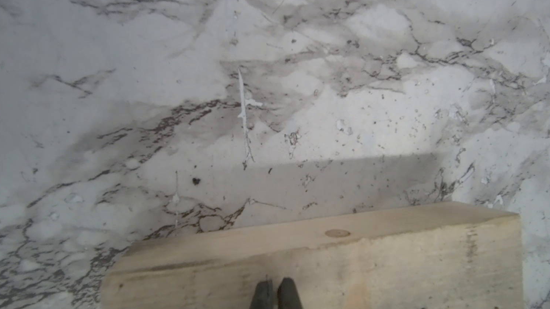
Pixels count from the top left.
1. how far sideways is the wooden board @ (x=437, y=258) from the tool tip
(in cm)
6.8 cm right
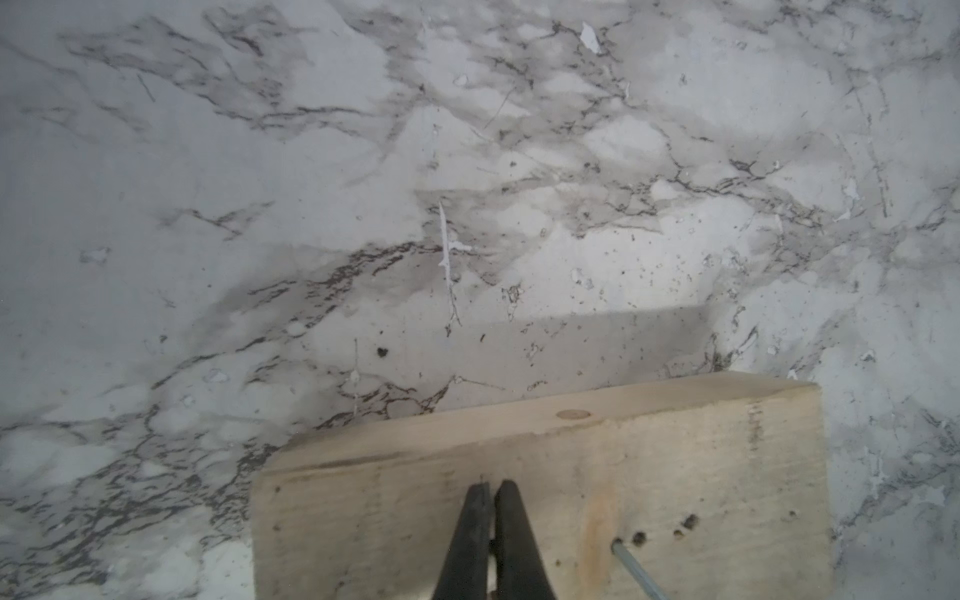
2. how far sideways is the wooden board @ (x=708, y=446) from the tool tip
(in cm)
6.8 cm right
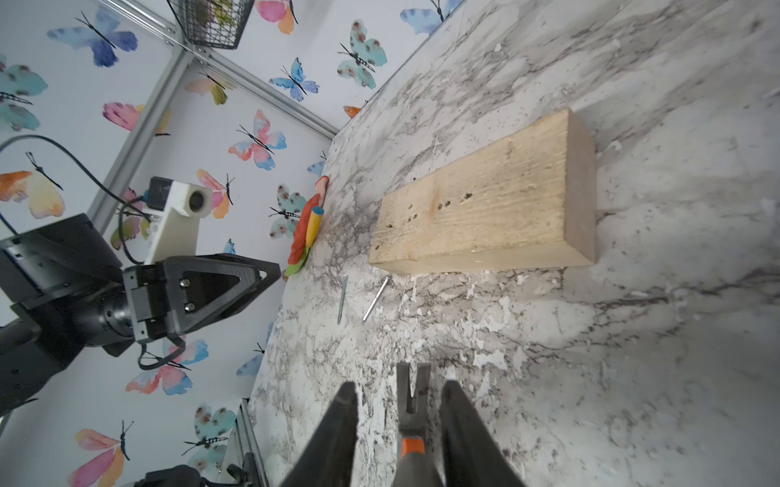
3. how far sideways is the wood block @ (x=499, y=212) from the tool tip
(in cm)
6.8 cm right
